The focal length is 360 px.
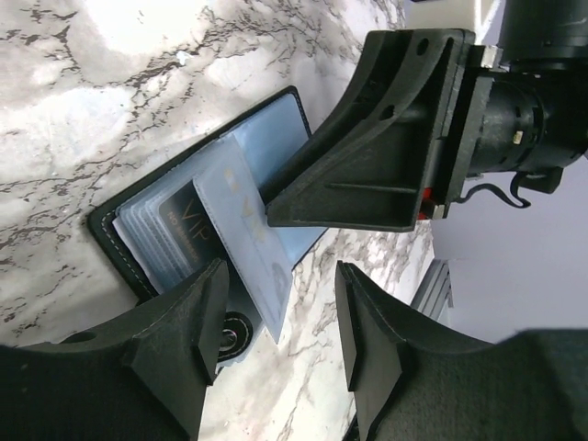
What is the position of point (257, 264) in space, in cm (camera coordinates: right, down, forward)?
(-2.0, 1.9, 17.9)

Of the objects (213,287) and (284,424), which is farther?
(284,424)

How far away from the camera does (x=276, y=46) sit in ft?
0.760

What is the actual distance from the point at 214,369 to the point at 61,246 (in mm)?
71

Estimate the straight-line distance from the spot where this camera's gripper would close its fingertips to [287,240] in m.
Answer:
0.075

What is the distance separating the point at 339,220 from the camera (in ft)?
0.650

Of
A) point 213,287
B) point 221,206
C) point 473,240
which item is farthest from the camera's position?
point 473,240

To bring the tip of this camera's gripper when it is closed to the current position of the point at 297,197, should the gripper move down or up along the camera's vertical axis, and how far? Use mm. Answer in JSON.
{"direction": "up", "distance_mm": 33}

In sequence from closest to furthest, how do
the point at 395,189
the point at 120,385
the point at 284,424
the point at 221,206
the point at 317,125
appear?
the point at 120,385 < the point at 221,206 < the point at 395,189 < the point at 284,424 < the point at 317,125

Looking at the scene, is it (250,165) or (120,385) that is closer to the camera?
(120,385)

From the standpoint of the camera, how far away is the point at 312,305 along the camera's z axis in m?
0.269

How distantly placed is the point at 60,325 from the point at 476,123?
0.202 metres

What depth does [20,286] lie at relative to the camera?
0.390 ft

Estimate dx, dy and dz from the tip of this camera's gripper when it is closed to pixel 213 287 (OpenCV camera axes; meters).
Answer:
(-0.023, 0.003, -0.023)

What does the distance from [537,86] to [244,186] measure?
0.594 feet

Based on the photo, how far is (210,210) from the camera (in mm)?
146

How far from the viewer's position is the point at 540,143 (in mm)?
211

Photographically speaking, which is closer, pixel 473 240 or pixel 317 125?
pixel 317 125

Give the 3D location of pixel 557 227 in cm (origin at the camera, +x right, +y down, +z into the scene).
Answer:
(35.2, 0.3, 48.2)

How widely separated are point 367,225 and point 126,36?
14.4 centimetres

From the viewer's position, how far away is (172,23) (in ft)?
0.548

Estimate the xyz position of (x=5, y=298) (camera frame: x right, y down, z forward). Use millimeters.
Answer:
(-95, 24, 115)

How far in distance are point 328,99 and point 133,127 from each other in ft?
0.577

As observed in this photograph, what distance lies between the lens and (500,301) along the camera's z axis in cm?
57.1

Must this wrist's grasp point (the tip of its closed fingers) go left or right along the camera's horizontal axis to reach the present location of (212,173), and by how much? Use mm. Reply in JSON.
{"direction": "left", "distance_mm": 29}

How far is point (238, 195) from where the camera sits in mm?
172

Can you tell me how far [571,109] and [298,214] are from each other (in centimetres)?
17.4
